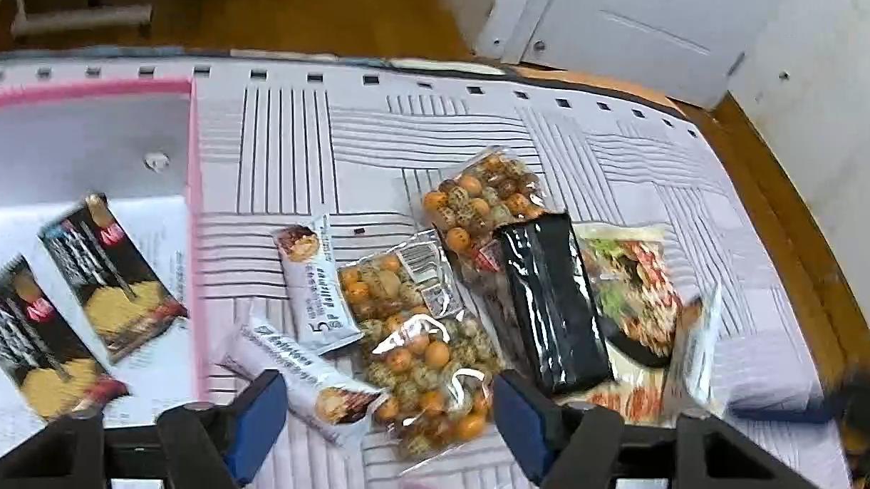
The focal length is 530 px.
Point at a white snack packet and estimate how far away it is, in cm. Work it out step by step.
Location: (326, 326)
Edge pixels: (287, 294), (337, 280)
Size in pixels = √((337 - 287)² + (294 - 280)²) = 52 px
Actual size ≈ 3.4 cm
Distance = focal length · actual size / size in pixels = 530 · 3.4 / 52 = 34.7 cm
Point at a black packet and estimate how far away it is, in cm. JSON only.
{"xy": [29, 338], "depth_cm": 27.5}
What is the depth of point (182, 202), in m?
0.377
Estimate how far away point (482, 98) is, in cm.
53.2
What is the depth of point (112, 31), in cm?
112.2
